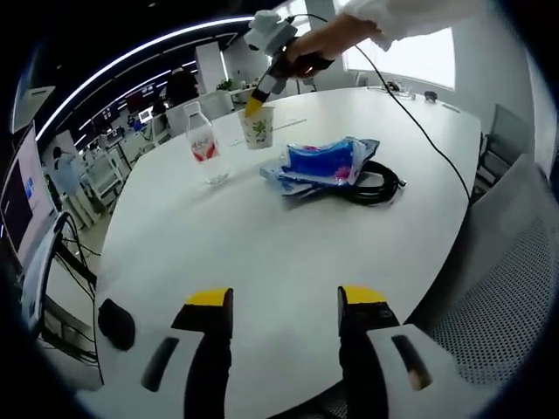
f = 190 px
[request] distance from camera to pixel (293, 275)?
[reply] It's 19.5 cm away.
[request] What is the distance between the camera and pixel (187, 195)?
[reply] It's 35.9 cm away.
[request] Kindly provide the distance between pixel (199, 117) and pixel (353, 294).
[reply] Estimated: 34.4 cm.
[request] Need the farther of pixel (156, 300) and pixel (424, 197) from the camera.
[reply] Pixel (424, 197), by depth.
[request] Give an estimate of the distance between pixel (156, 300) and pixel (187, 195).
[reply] It's about 23.8 cm.
